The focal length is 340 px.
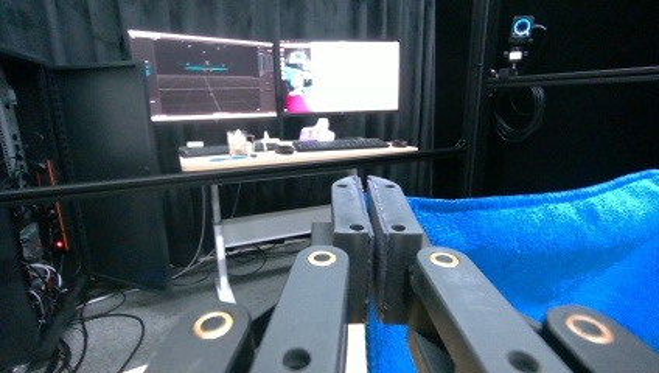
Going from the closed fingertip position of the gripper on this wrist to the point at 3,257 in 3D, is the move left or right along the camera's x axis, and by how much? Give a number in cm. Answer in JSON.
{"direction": "left", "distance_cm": 105.1}

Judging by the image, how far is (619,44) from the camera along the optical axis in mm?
1119

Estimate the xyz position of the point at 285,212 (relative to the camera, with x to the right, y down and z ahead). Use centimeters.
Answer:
(-23.7, 13.4, 179.3)

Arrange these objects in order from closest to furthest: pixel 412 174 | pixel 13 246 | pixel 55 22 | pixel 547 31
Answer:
pixel 13 246 → pixel 547 31 → pixel 55 22 → pixel 412 174

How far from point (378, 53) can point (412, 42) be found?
2.292ft

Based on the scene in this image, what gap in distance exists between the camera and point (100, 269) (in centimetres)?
164.9

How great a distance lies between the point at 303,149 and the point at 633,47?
1.19m

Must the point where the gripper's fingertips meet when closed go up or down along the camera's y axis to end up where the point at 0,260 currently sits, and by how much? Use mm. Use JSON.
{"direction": "down", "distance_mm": 226}

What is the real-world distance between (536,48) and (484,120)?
32.6 cm

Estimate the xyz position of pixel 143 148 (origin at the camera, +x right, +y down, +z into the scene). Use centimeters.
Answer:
(-74.8, -15.5, 134.9)

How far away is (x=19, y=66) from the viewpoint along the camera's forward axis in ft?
4.56

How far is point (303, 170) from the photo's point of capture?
1.22 m

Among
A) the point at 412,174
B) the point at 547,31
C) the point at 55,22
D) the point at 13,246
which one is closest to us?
the point at 13,246

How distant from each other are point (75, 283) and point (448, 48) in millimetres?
2002

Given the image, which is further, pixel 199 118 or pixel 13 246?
pixel 199 118

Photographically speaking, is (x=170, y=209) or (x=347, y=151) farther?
(x=170, y=209)

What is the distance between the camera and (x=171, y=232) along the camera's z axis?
188.4cm

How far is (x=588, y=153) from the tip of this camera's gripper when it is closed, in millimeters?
1440

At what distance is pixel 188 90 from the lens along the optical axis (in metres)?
1.44

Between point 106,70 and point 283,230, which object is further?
point 283,230

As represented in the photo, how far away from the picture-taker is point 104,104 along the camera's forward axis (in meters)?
1.40

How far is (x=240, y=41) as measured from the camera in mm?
1519

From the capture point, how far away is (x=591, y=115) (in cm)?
119.1

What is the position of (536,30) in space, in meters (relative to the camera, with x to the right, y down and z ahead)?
(0.807, -0.611, 1.304)

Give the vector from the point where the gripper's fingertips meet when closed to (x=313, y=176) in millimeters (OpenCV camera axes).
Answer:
(-119, -76, 2108)

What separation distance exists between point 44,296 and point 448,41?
6.340 feet

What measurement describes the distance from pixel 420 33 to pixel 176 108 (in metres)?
1.67
